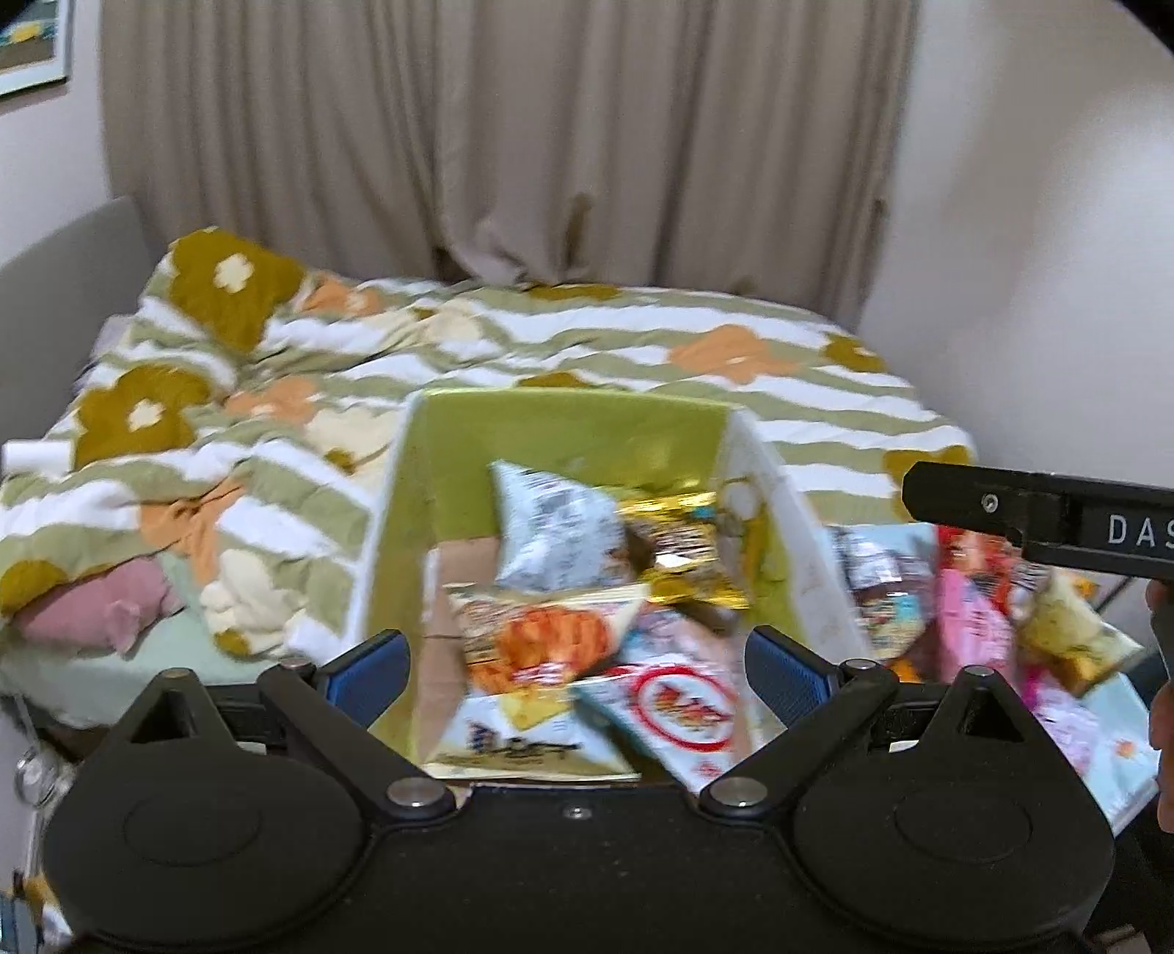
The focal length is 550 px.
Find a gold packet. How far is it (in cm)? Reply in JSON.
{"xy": [674, 534], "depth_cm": 38.7}
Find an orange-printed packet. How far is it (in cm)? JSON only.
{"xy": [523, 641], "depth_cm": 29.1}
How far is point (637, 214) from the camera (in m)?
1.27
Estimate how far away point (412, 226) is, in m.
1.23
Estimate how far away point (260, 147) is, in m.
0.97
